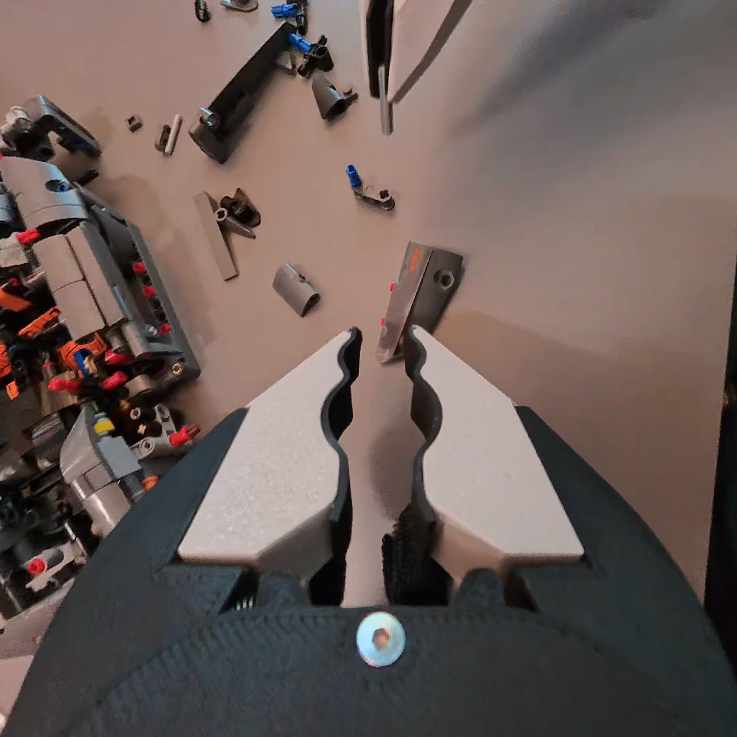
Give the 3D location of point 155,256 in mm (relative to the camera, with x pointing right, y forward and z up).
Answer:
(-117, 220, 62)

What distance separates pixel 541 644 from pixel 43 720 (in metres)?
0.06

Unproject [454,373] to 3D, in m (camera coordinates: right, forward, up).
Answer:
(0.024, 0.105, -0.002)

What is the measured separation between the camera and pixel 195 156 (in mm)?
226

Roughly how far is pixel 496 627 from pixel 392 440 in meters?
0.12

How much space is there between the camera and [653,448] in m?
0.14

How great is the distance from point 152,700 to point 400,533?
0.409 ft

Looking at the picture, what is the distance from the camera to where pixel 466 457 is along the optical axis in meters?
0.08

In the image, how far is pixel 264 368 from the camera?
19.2cm

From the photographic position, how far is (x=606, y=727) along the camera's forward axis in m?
0.04

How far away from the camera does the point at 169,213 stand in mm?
223

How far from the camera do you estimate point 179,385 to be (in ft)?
0.66

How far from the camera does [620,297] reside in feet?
0.51

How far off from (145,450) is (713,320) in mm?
238

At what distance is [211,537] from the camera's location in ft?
0.22

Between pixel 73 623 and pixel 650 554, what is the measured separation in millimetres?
88

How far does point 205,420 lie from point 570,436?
0.17 meters

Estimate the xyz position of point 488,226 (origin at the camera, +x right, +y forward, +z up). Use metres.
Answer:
(0.056, 0.176, 0.065)
